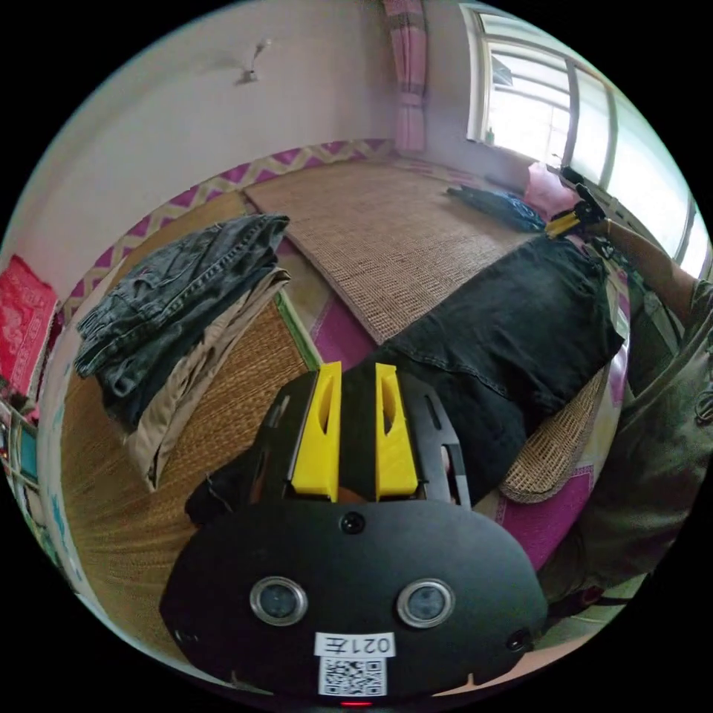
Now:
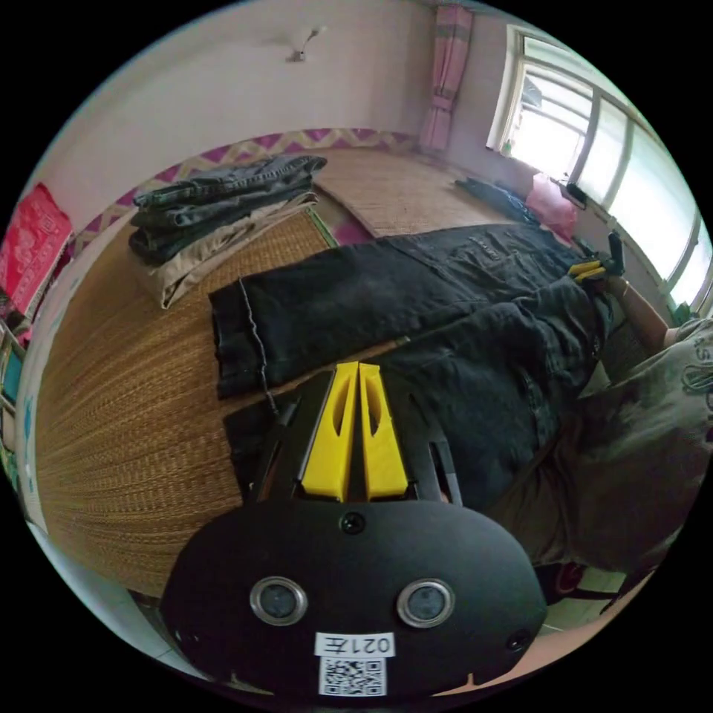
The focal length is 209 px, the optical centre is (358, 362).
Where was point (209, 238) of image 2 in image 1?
[165, 393]
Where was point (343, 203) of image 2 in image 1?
[323, 270]
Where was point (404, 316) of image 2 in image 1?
hidden
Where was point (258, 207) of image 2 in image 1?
[212, 320]
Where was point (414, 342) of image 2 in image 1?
moved
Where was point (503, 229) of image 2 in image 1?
[521, 258]
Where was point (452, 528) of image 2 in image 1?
on the gripper
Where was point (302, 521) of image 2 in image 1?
on the gripper
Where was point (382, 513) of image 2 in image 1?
on the gripper
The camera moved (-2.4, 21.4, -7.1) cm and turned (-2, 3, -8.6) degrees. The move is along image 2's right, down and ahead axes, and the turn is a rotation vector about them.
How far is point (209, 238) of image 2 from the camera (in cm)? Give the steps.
Same point in image 1: (165, 393)
Lens distortion: too large to triangulate
Depth ~ 27.5 cm
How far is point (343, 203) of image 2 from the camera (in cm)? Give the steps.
Same point in image 1: (323, 270)
Lens distortion: too large to triangulate
Depth ~ 47.4 cm
